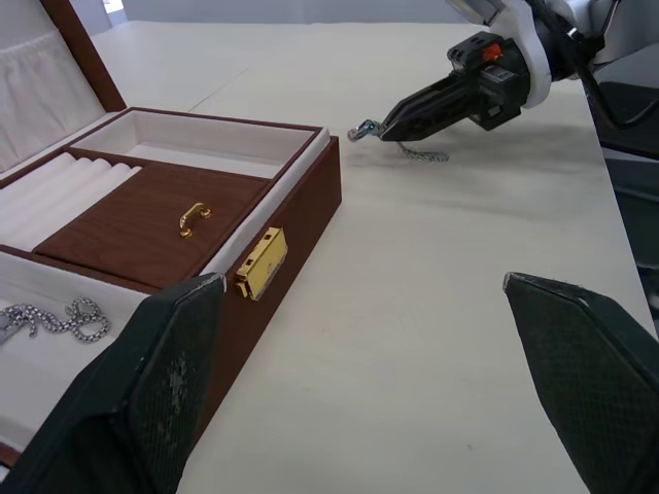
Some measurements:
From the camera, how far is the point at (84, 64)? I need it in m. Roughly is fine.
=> 0.31
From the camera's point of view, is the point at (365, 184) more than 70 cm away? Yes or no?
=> no
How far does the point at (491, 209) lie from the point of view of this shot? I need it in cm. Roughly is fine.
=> 26
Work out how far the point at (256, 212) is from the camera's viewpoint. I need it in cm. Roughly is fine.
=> 19
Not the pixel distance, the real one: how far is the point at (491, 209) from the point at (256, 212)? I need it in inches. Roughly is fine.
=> 6
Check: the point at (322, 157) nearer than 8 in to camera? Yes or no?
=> no
